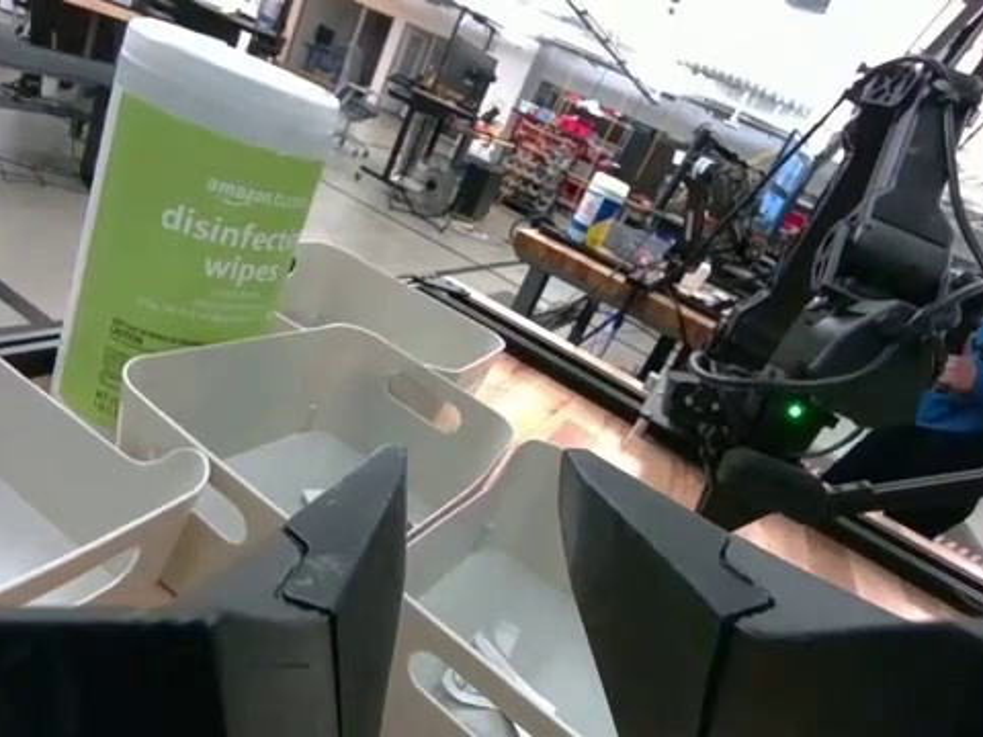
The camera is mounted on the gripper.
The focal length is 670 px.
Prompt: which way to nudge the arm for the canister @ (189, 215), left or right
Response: left

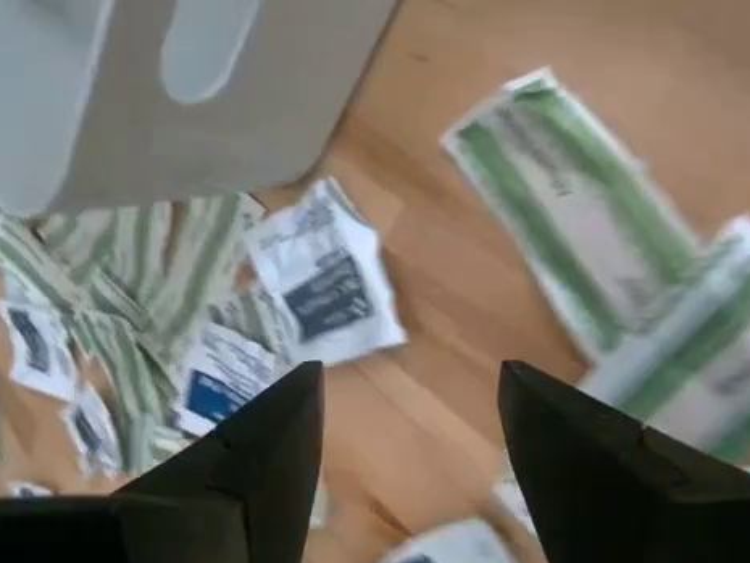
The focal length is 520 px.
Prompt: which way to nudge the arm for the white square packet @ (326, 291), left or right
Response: left

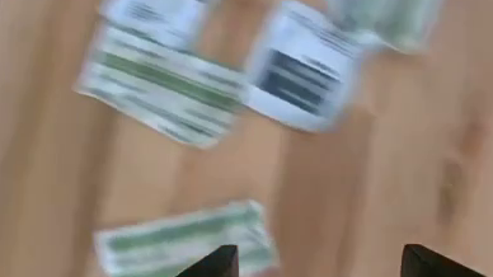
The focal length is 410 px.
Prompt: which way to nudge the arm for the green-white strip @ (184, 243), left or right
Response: left

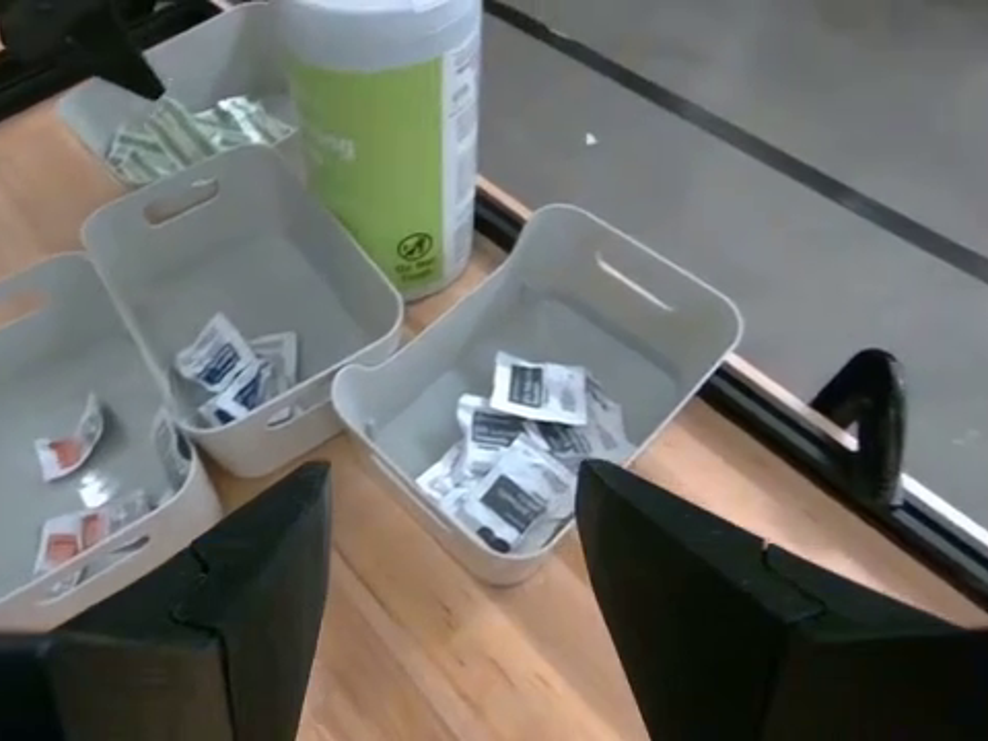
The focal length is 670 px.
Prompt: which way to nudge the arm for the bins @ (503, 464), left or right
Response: right

